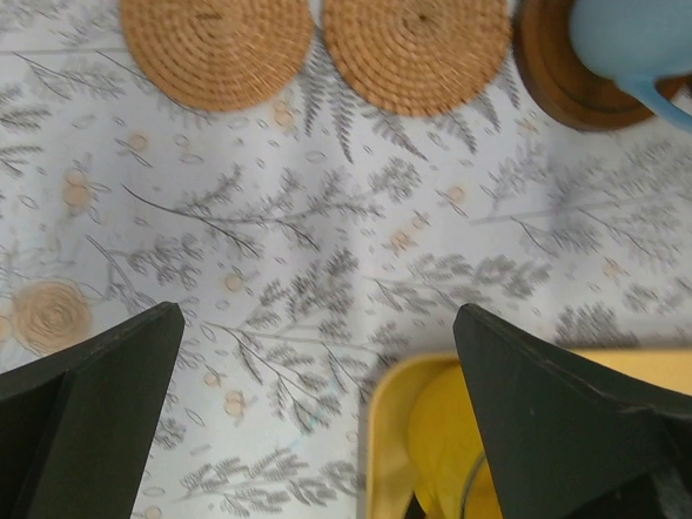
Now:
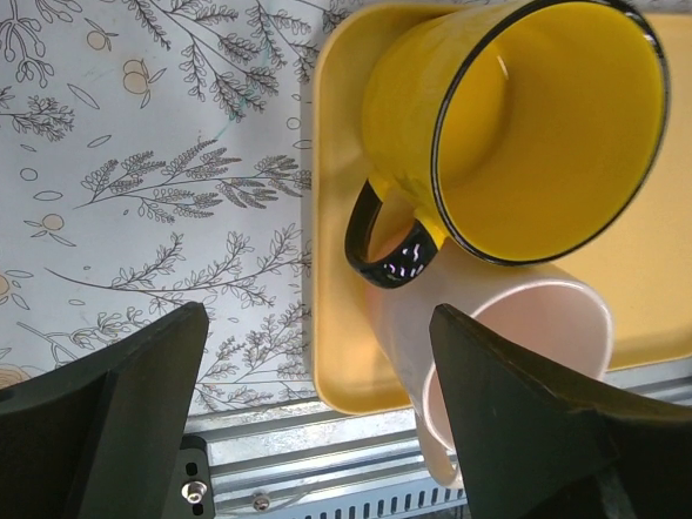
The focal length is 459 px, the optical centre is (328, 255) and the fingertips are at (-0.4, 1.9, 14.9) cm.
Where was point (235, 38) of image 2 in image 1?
[310, 374]
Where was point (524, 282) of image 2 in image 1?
out of view
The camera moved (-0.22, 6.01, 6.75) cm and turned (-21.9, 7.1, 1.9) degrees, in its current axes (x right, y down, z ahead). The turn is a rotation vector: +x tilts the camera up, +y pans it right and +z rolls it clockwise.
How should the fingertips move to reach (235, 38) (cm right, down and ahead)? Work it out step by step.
Same point in image 1: (310, 374)
Lens distortion: small
Without the rotation = (310, 374) rotated by (21.9, -7.1, -1.9) degrees = (254, 197)
Disparity in y = 197 − 38 = 159 px
Pixels from centre = 197 − 255 = -58 px
Depth = (focal length × move down − pixels from centre × move ahead) / disparity = (459 × 6.01 − (-58) × 6.75) / 159 = (2758.59 − (-391.5)) / 159 = 3150.09 / 159 = 19.8 cm
Right of the camera = (x − centre x) × depth / focal length = (235 − 328) × 19.8 / 459 = -4.0 cm
Down from the camera = (y − centre y) × depth / focal length = (38 − 255) × 19.8 / 459 = -9.4 cm
From the fingertips = (right, down, depth) − fingertips = (-4.0, -9.4, 19.8) − (-0.4, 1.9, 14.9) = (-3.6, -11.3, 4.9) cm
Between the fingers? no
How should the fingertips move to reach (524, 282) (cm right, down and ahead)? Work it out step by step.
Same point in image 1: out of view, so can't triangulate
Depth ≈ 16.6 cm
Right of the camera = (x − centre x) × depth / focal length = (524 − 328) × 16.6 / 459 = 7.1 cm
Down from the camera = (y − centre y) × depth / focal length = (282 − 255) × 16.6 / 459 = 1.0 cm
From the fingertips = (right, down, depth) − fingertips = (7.1, 1.0, 16.6) − (-0.4, 1.9, 14.9) = (7.5, -0.9, 1.7) cm
Between the fingers? no
